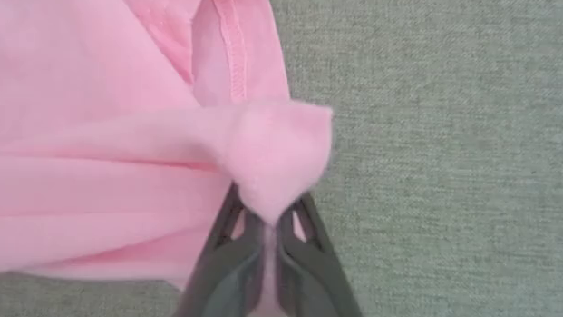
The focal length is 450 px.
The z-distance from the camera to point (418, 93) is 13.4 cm.
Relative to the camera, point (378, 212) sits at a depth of 12.8 cm.
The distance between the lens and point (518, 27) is 13.5 cm.
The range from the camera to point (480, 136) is 13.0 cm.
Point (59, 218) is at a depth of 12.9 cm.
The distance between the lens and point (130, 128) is 11.8 cm.
